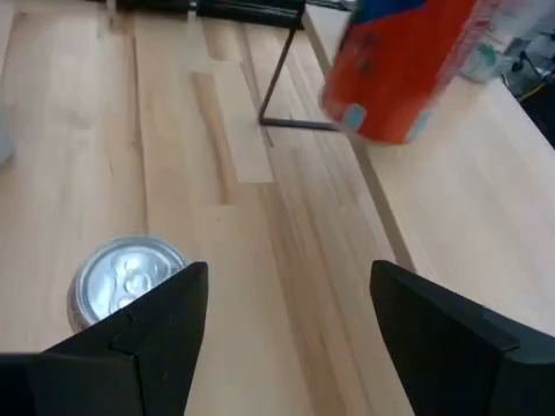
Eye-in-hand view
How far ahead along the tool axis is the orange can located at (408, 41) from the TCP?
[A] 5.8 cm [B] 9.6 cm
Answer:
[B] 9.6 cm
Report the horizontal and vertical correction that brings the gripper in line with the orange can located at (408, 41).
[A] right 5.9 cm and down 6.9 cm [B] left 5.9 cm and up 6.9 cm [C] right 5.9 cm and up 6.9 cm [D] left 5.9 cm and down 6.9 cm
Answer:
[C] right 5.9 cm and up 6.9 cm
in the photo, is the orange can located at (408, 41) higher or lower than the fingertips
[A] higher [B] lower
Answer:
[A] higher
